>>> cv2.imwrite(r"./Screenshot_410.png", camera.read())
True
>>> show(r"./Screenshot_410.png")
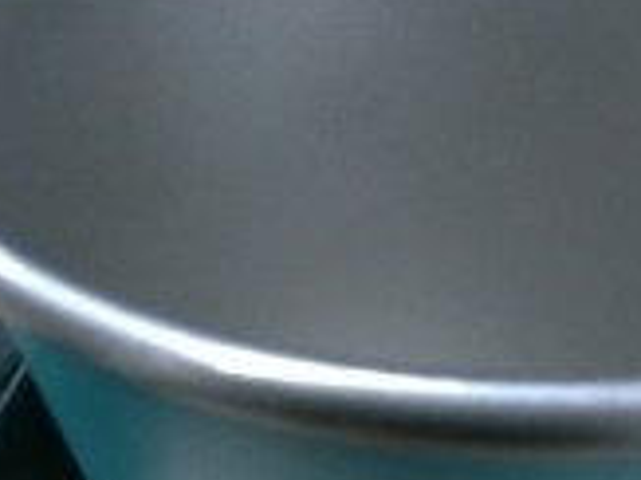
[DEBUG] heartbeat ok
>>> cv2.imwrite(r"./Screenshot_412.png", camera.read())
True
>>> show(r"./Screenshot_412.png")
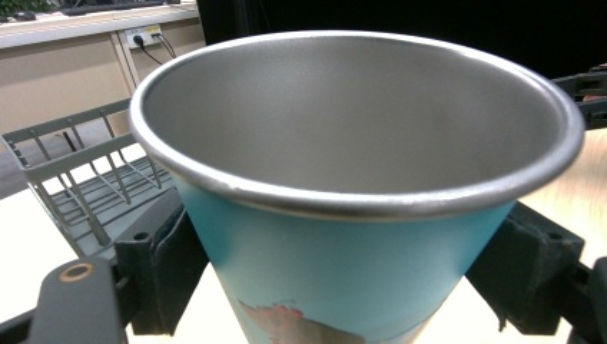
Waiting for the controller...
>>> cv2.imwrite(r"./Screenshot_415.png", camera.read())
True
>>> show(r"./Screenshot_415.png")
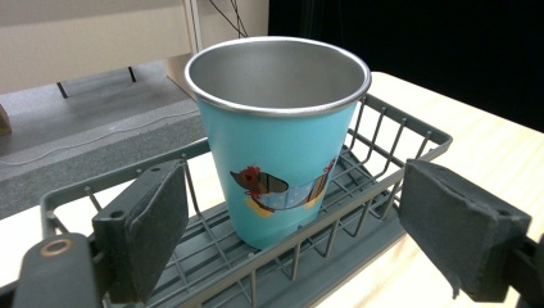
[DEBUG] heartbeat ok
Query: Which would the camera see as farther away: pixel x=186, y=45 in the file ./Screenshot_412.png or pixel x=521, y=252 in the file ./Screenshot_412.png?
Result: pixel x=186, y=45 in the file ./Screenshot_412.png
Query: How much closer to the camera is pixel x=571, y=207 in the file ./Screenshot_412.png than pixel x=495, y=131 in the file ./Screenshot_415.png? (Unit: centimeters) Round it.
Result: 10
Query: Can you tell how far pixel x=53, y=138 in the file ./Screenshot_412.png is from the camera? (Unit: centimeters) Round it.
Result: 215
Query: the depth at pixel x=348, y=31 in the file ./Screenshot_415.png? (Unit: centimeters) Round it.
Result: 116
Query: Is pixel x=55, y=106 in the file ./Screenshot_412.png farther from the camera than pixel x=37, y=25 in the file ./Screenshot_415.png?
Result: Yes
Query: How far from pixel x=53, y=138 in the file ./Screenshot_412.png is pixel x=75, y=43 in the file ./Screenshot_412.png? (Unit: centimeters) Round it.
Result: 112
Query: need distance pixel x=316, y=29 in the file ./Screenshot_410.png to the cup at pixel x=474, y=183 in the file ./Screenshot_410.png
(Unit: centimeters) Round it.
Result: 3
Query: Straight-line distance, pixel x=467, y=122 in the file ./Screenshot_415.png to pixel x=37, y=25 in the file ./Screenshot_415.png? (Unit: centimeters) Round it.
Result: 154
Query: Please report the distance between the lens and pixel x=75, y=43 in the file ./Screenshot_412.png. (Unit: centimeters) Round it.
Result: 137
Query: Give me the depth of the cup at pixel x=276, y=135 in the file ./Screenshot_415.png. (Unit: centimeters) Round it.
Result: 11
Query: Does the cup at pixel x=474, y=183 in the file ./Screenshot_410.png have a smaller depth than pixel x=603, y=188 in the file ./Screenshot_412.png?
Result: Yes
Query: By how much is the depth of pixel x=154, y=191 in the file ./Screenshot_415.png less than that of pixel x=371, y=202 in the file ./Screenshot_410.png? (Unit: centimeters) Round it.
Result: 4
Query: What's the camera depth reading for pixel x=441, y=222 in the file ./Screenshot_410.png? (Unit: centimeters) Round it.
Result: 11
